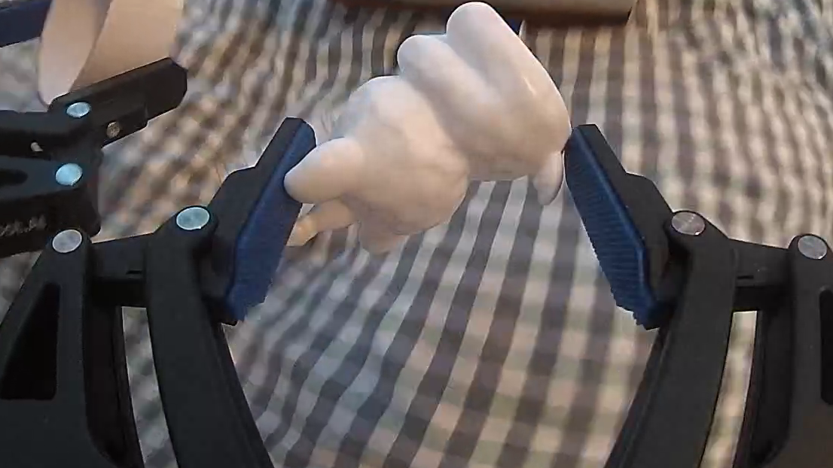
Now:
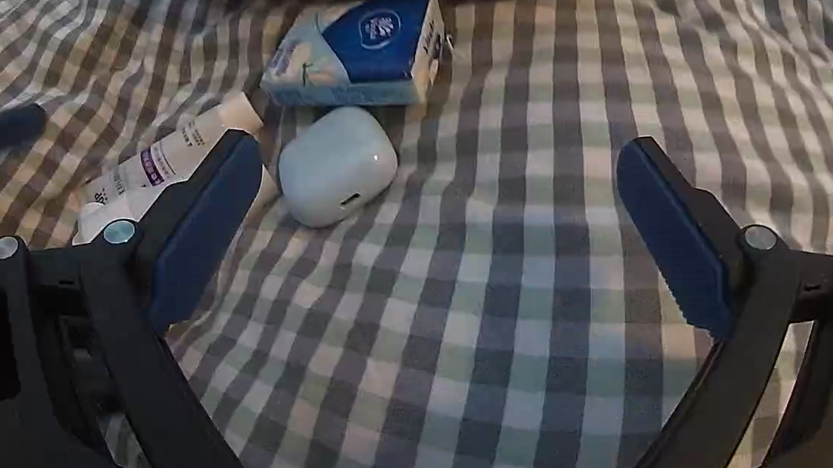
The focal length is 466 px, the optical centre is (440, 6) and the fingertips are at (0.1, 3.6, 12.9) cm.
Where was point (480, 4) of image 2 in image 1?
[556, 32]
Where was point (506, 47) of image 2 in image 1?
[573, 68]
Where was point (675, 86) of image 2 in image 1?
[689, 106]
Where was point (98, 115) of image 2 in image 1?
[235, 103]
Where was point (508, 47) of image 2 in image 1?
[574, 68]
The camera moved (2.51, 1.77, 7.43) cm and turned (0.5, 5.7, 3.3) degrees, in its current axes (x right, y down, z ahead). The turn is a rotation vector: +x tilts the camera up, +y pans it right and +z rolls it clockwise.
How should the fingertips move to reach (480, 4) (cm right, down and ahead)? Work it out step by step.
Match in image 1: (556, 32)
Lens distortion: small
Without the rotation = (556, 32) rotated by (-0.5, -5.7, -3.3) degrees = (509, 30)
Shift in x = 509 - 480 = 29 px
Pixels from centre = 509 - 440 = 69 px
Depth = (focal length * move right - pixels from centre * move ahead) / shift = (466 * 2.51 - 69 * 7.43) / 29 = (1169.66 - 512.67) / 29 = 656.99 / 29 = 22.7 cm
Right of the camera = (x - centre x) * depth / focal length = (480 - 440) * 22.7 / 466 = 1.9 cm
Down from the camera = (y - centre y) * depth / focal length = (4 - 6) * 22.7 / 466 = -0.1 cm
Offset = (right, down, depth) - fingertips = (1.9, -0.1, 22.7) - (0.1, 3.6, 12.9) = (1.8, -3.7, 9.8) cm
Between the fingers? no
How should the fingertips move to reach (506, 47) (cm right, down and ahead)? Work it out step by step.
Match in image 1: (573, 68)
Lens distortion: too large to triangulate
Depth ≈ 19.8 cm
Right of the camera = (x - centre x) * depth / focal length = (506 - 440) * 19.8 / 466 = 2.8 cm
Down from the camera = (y - centre y) * depth / focal length = (47 - 6) * 19.8 / 466 = 1.7 cm
Offset = (right, down, depth) - fingertips = (2.8, 1.7, 19.8) - (0.1, 3.6, 12.9) = (2.7, -1.9, 6.9) cm
Between the fingers? no
